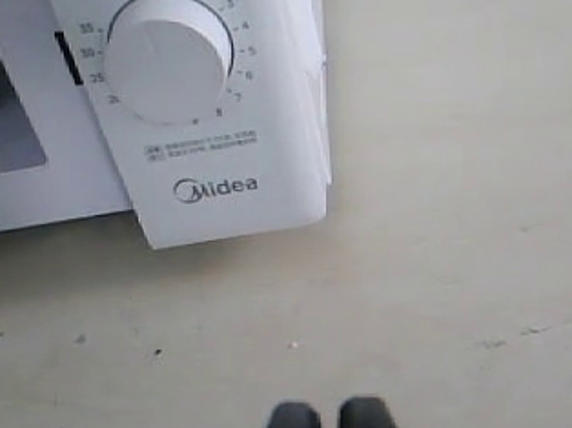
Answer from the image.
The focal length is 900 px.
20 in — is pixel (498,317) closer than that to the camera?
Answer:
Yes.
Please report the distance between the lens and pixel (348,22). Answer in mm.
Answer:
578 mm.
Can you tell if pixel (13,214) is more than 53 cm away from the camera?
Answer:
No.
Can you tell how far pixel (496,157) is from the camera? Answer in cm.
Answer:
43.2 cm.
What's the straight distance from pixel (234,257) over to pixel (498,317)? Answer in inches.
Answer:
5.0 in.
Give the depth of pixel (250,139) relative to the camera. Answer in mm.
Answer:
363 mm.
